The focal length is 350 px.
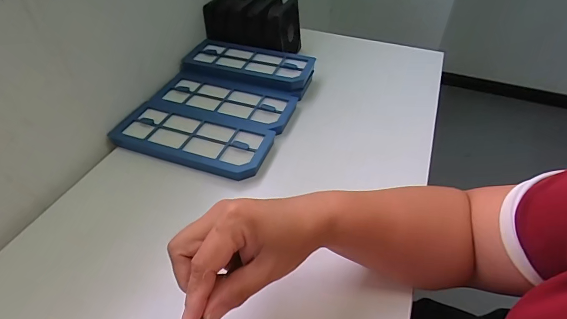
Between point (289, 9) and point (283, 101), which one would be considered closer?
point (283, 101)

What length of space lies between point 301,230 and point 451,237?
0.137 metres

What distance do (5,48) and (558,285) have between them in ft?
1.573

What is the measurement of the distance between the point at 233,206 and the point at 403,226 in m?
0.146

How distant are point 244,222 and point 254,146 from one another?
230 mm

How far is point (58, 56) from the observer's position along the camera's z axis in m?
0.370

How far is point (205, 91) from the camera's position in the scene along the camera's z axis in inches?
21.96

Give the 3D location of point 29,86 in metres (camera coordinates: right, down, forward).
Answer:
(-0.254, -0.073, 0.345)

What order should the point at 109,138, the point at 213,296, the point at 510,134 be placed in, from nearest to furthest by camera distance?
the point at 213,296 → the point at 109,138 → the point at 510,134

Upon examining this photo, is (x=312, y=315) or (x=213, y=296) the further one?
(x=312, y=315)

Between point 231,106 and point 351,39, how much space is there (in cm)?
33.5

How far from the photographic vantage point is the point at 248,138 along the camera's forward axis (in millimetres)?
458

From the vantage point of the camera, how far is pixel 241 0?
24.95 inches

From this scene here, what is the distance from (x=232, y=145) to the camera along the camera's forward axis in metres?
0.447

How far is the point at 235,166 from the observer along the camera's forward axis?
419 millimetres

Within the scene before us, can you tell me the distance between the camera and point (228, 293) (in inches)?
8.75

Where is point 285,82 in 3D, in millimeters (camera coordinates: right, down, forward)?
(3, -118, 530)

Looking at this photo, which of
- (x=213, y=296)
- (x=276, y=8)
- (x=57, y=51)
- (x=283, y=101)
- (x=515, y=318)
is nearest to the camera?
(x=213, y=296)

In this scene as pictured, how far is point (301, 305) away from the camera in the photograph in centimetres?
30.8

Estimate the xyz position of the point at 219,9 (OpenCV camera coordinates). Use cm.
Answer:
(-10.9, -25.4, 58.5)

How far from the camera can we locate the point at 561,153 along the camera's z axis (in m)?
1.610

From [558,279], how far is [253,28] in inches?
20.92
